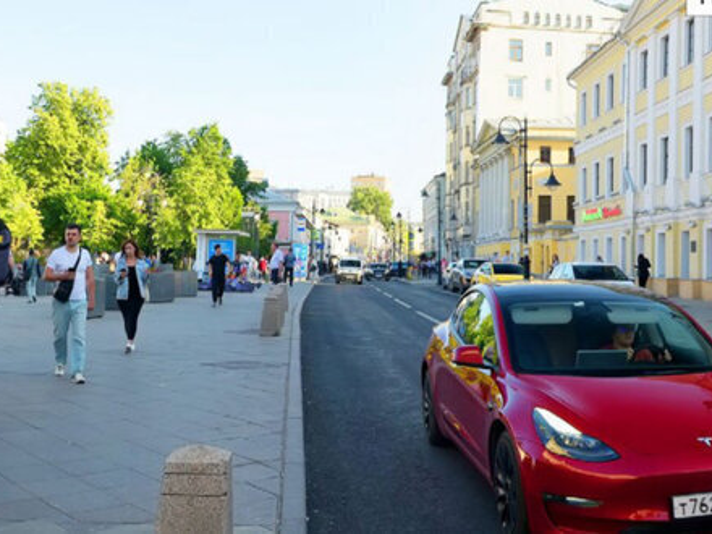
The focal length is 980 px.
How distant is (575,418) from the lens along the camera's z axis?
4.64 metres

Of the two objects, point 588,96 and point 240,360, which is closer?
point 240,360

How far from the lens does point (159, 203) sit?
216 ft

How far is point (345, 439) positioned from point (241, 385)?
9.28 ft

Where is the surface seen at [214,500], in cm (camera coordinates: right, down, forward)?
(-55, 91, 381)

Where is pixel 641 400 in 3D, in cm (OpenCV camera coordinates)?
(139, 65, 480)

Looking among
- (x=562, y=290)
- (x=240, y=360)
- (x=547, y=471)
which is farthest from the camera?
(x=240, y=360)

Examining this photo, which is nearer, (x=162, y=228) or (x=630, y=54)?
(x=630, y=54)

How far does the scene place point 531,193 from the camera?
67836 millimetres

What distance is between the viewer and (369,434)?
7.97 meters

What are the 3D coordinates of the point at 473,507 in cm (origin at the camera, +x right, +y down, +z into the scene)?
(67, 137, 561)

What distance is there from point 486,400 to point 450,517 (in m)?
0.67

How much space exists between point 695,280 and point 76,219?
116ft

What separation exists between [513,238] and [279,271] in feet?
84.9

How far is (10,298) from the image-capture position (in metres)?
32.2

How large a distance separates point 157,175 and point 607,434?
220 ft

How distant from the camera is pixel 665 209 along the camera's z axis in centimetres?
3566

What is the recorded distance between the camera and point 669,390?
496 centimetres

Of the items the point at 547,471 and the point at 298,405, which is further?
the point at 298,405

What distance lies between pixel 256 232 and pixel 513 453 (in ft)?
246

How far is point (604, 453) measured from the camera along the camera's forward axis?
4433mm

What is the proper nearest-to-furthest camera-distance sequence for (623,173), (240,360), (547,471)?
1. (547,471)
2. (240,360)
3. (623,173)

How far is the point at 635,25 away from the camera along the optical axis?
3828cm
